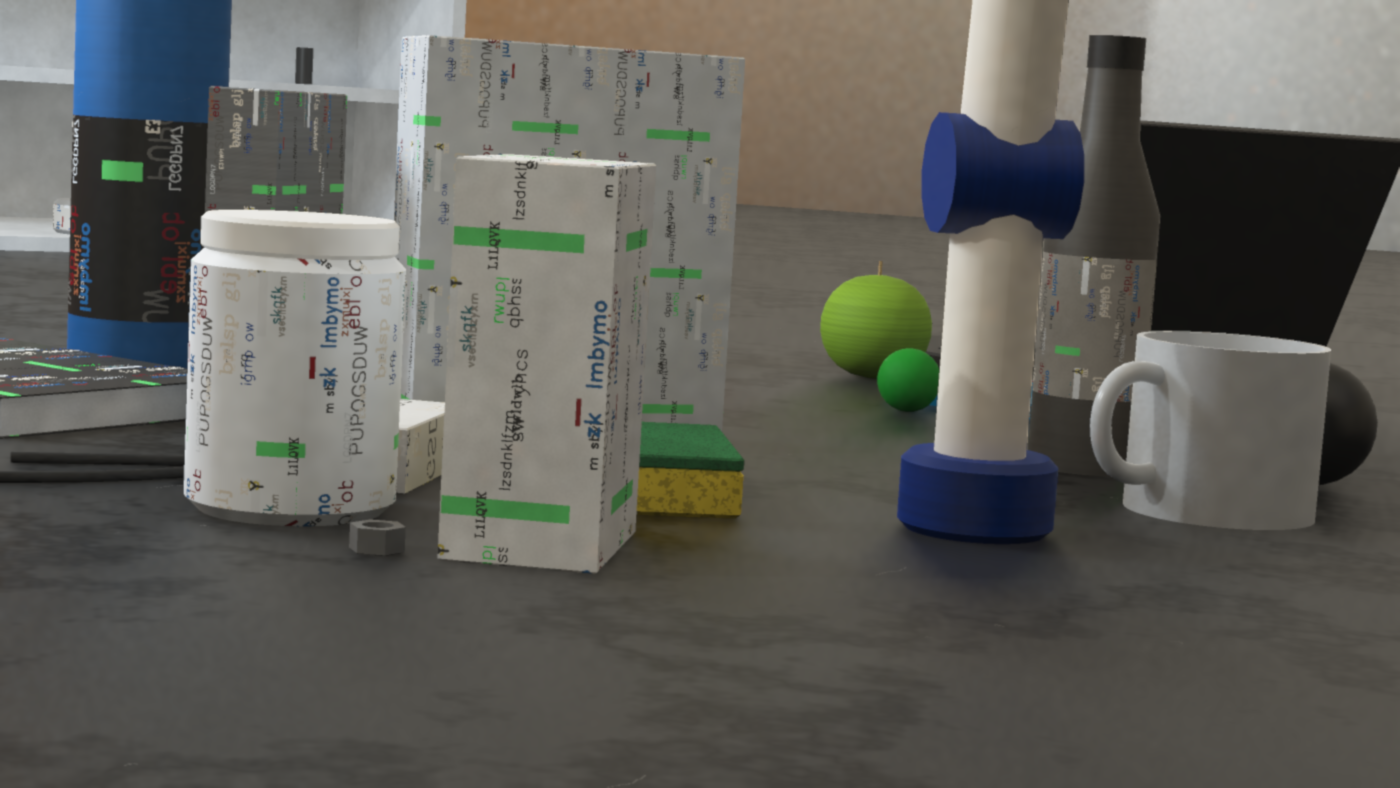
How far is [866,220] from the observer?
424.1cm

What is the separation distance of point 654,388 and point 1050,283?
0.219 meters

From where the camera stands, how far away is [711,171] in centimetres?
116.1

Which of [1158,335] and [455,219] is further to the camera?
[1158,335]

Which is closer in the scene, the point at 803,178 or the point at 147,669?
the point at 147,669

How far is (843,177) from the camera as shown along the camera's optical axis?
4607 mm

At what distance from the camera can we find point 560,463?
0.855 metres

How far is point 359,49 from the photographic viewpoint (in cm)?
272.0

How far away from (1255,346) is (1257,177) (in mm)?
529

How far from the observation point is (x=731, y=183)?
45.89 inches

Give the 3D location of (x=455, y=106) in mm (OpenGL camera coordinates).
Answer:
(-121, 142, -1111)

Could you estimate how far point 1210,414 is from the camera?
1.046 m

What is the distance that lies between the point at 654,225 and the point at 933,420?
0.295 meters

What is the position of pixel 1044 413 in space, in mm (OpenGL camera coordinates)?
(184, -10, -1199)

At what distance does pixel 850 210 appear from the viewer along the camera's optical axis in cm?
461.0

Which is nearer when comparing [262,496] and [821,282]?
[262,496]

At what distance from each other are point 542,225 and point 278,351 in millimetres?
132
